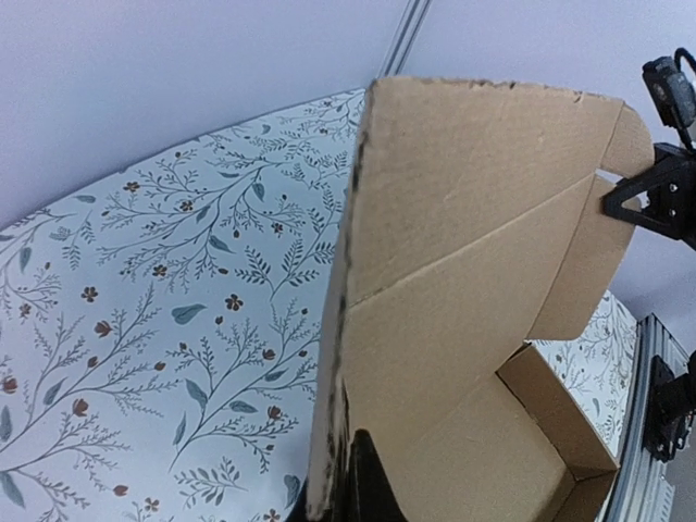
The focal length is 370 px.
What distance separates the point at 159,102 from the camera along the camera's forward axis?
0.376m

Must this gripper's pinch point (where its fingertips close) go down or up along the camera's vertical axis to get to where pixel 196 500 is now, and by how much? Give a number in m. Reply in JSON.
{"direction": "down", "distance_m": 0.133}

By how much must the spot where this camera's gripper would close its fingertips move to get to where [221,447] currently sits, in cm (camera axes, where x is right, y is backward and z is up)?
(-9.8, -16.3, -9.9)

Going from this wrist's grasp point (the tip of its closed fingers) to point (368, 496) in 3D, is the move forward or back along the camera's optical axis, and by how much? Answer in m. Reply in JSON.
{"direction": "back", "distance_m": 0.032}

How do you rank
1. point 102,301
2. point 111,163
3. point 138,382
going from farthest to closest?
point 111,163
point 102,301
point 138,382

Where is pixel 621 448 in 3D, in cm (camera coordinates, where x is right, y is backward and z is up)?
(37.4, -35.7, -26.1)

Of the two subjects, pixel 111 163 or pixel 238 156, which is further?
pixel 238 156

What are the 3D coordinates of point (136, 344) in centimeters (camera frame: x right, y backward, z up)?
(-18.1, -28.2, -7.7)

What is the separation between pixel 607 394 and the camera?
1.335ft

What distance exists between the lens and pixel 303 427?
28.7cm

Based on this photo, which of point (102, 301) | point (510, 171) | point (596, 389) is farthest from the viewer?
point (596, 389)

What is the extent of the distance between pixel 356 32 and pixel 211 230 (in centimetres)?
42.1

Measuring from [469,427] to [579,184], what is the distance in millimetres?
248

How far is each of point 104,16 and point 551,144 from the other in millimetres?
375

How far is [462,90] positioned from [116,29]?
360 millimetres

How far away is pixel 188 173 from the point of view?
0.420 meters

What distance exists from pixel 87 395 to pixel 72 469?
64 mm

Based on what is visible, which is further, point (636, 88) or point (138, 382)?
point (636, 88)

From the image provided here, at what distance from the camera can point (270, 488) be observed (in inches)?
2.54

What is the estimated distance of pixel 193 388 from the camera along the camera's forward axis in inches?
10.93

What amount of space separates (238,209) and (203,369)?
0.191 metres

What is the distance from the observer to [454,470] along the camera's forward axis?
11.45 inches

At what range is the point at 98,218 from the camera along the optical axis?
0.341m

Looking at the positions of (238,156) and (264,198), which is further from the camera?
(238,156)

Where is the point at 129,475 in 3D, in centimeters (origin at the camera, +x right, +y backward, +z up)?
(-16.4, -21.7, -16.9)

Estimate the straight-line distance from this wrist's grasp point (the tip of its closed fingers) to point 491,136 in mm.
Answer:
96

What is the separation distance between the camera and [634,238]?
529 millimetres
